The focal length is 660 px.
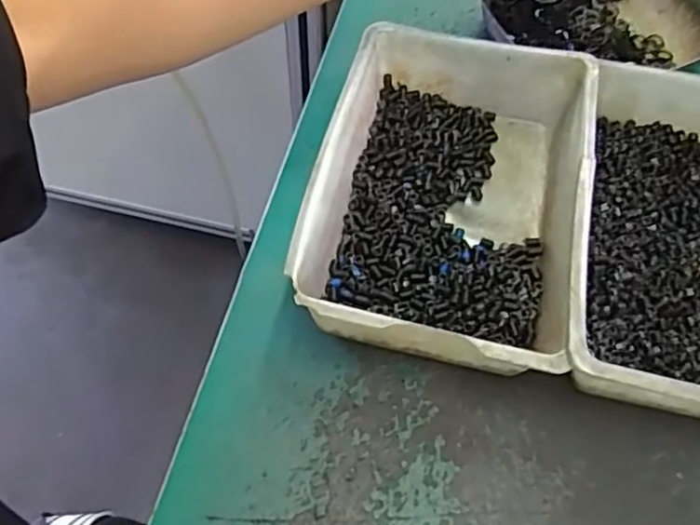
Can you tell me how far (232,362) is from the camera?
351 millimetres

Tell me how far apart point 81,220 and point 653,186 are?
105.5cm

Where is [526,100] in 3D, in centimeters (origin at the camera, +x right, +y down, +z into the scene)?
(11.1, -10.2, 41.8)

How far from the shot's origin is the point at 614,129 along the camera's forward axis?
411 millimetres

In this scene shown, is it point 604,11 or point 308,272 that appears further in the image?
point 604,11

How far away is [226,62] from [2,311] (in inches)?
28.05

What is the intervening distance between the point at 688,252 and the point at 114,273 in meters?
1.022

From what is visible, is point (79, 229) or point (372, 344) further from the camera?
point (79, 229)

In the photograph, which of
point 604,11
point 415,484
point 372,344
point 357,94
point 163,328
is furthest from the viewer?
point 163,328

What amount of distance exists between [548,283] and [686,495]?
0.119 m

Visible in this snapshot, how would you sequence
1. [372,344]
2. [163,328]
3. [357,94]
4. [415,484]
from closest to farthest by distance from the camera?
[415,484], [372,344], [357,94], [163,328]

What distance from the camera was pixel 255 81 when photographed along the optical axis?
831 mm

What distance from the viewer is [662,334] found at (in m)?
0.336

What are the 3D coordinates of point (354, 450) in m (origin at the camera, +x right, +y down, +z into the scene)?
(0.002, 0.093, 0.326)

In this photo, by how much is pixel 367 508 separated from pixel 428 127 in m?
0.229

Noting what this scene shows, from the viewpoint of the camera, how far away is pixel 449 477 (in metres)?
0.319

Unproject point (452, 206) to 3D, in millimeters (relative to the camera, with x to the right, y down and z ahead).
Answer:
(61, -33, 395)

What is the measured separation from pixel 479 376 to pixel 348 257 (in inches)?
3.79

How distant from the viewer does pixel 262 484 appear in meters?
0.317

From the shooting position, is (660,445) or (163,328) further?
(163,328)

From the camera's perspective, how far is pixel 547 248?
0.370 metres

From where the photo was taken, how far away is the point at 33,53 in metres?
0.293

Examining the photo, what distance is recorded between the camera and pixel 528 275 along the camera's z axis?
14.19 inches
